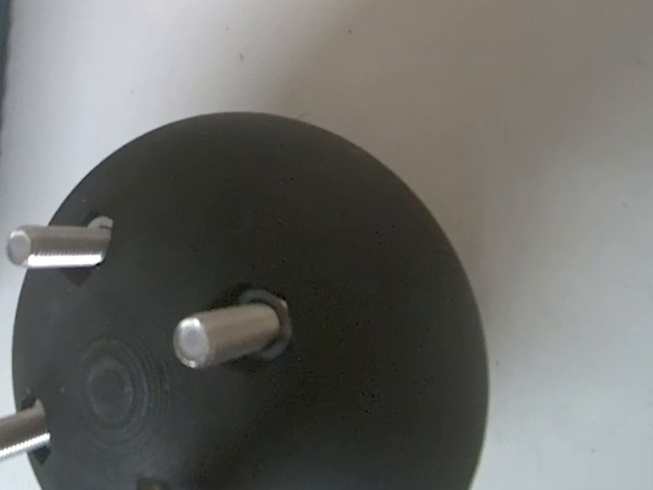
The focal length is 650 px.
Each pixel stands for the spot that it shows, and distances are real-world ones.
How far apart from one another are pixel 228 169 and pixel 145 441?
53 millimetres

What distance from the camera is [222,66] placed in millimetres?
249

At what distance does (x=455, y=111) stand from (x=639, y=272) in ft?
0.206

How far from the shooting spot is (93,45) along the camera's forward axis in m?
0.266

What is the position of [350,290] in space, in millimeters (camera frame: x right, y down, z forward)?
(3, 7, 134)

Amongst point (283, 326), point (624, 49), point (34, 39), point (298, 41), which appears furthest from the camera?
point (34, 39)

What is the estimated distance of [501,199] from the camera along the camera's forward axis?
0.224 metres

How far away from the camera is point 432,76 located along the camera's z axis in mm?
228

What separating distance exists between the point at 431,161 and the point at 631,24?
0.062 metres

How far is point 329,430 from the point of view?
0.128 meters

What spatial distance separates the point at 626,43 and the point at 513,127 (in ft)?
0.115

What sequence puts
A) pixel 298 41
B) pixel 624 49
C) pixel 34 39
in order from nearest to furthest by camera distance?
pixel 624 49
pixel 298 41
pixel 34 39

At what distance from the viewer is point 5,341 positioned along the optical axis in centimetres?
27.9

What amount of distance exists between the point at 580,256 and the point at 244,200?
120 mm

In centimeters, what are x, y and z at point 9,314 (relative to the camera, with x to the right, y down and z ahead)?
(-14.3, 3.2, 27.8)

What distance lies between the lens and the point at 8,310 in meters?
0.278

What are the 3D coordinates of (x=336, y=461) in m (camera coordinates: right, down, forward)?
(0.000, 0.036, 0.129)

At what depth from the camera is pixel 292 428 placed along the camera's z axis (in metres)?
0.126

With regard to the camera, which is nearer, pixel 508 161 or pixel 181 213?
pixel 181 213

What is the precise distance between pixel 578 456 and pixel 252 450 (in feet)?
0.411

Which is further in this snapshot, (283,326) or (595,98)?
(595,98)

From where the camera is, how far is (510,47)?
0.222 metres

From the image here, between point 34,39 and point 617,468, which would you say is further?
point 34,39
